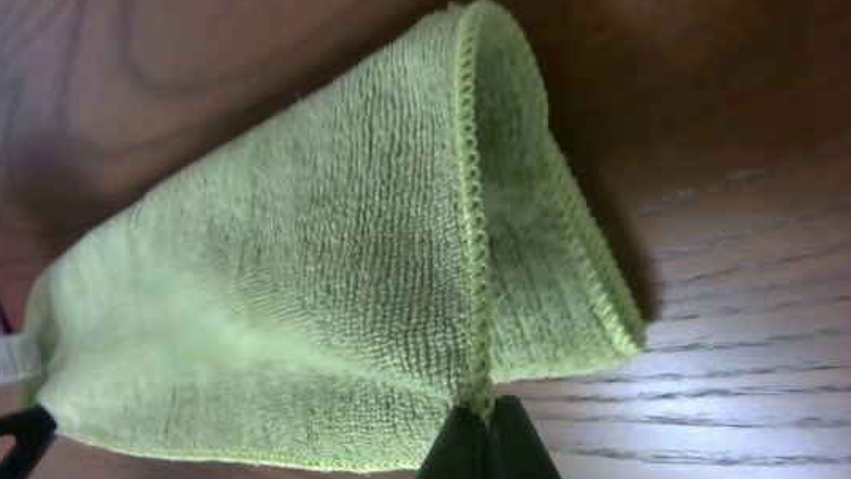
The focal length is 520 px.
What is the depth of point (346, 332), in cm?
12.8
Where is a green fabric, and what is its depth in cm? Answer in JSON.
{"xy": [360, 270], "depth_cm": 12.7}
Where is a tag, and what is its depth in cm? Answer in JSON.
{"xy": [0, 375], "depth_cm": 30.1}
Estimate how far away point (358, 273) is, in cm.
12.7
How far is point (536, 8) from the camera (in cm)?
11.6
